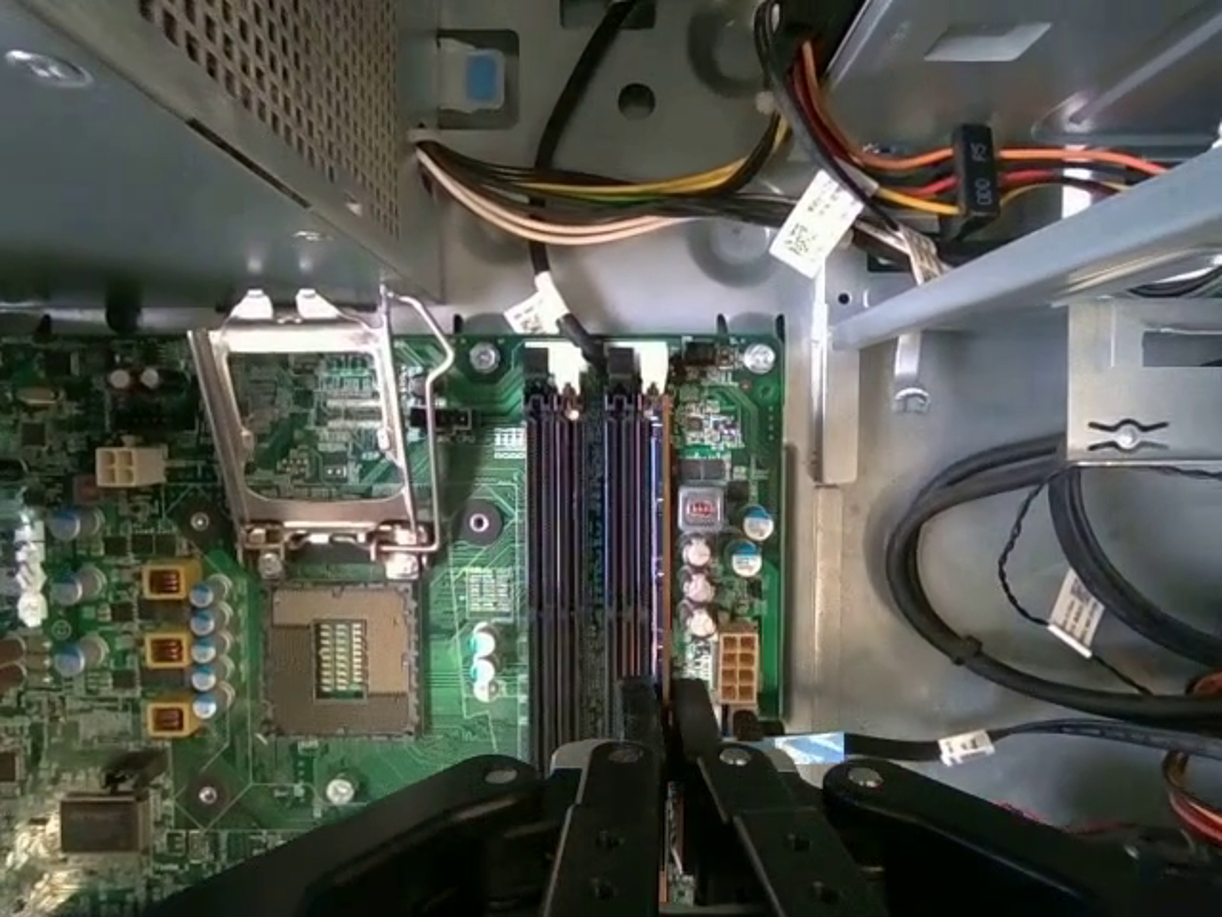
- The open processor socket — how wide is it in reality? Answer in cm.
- 4.0 cm
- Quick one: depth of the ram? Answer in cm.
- 19.0 cm
